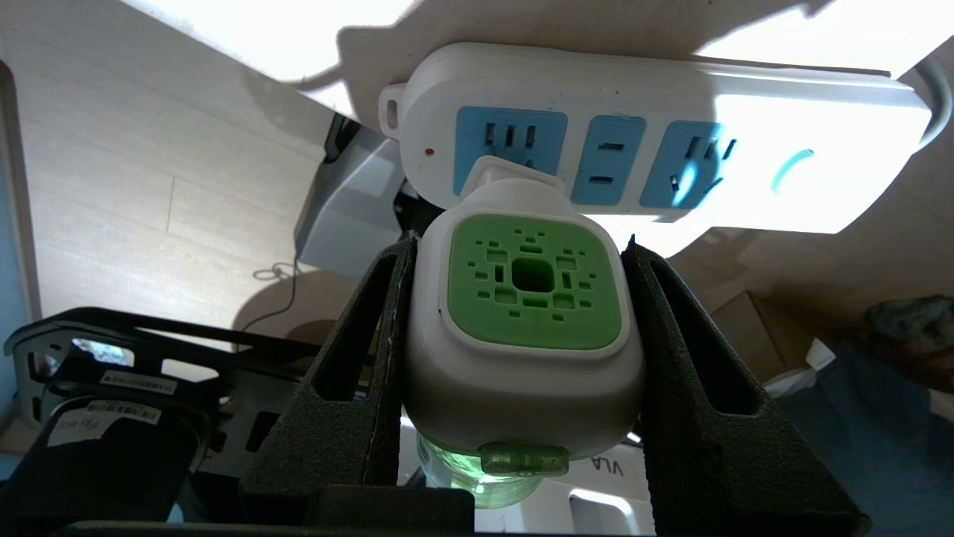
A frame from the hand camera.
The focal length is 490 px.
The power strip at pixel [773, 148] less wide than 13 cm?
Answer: Yes
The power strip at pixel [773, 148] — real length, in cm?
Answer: That's around 20.6 cm.
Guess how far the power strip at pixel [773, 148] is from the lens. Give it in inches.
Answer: Approximately 7.0 in.
